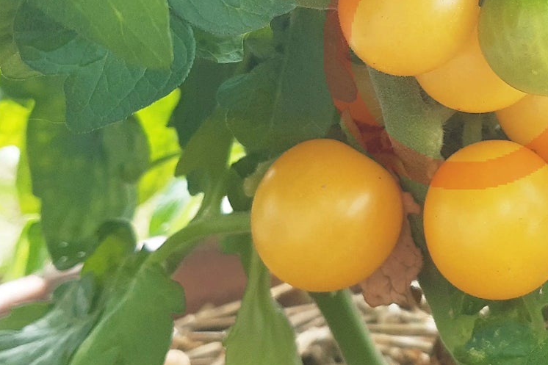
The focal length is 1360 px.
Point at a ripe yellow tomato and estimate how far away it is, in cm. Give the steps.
Pixel: (496, 219)
Edge pixels: (482, 141), (510, 297)
Apparent span = √((510 − 482)² + (297 − 141)²) = 158 px
Actual span ≈ 3.1 cm
Depth = focal length × actual span / apparent span = 1360 × 3.1 / 158 = 26.7 cm
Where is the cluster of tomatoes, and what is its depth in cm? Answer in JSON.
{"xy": [466, 72], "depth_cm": 25.7}
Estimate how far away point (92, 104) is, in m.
0.263
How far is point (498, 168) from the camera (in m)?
0.266
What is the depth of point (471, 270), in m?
0.266
